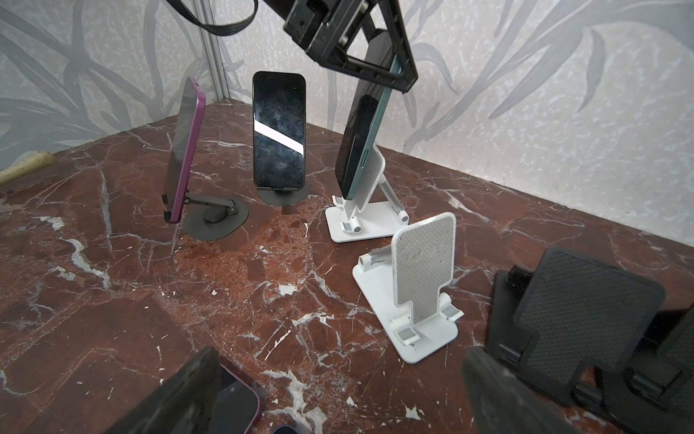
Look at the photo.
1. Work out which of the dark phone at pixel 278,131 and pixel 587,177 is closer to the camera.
the dark phone at pixel 278,131
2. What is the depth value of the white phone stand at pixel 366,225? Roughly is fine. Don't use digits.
thirty-four centimetres
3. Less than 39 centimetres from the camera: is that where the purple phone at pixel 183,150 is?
yes
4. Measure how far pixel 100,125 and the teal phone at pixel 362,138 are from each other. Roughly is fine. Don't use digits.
sixty-seven centimetres
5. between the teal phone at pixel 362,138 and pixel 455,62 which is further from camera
pixel 455,62
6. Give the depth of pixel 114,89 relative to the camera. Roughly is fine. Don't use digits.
fifty-six centimetres
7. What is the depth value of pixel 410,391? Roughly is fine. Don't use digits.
twenty-one centimetres
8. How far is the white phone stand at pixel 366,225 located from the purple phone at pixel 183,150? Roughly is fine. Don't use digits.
twenty-three centimetres
